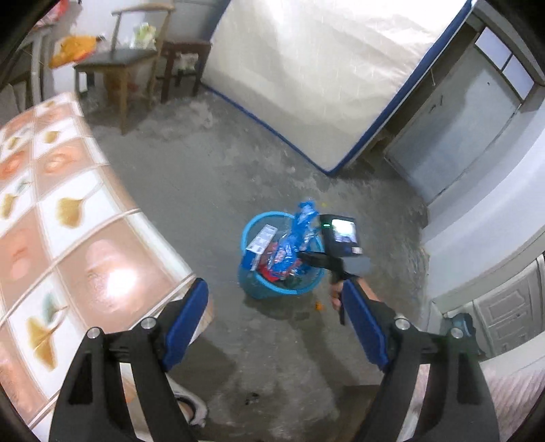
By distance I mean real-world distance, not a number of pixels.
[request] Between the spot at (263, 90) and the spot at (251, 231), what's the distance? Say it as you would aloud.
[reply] Forty-one inches.
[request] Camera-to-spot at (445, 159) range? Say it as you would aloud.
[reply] Sixty-four inches.
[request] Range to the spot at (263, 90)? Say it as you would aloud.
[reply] Forty-five inches.
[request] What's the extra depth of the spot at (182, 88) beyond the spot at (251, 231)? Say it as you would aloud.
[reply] Twenty-five inches.
